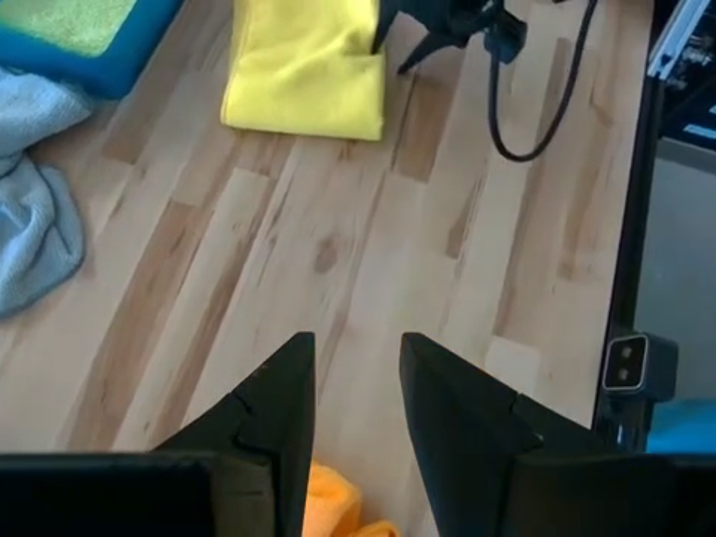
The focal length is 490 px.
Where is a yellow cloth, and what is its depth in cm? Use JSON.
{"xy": [306, 79], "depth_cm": 44.7}
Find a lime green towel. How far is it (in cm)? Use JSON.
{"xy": [76, 24], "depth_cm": 47.5}
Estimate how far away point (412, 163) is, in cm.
45.5
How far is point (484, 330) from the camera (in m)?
0.409
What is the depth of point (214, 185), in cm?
44.2
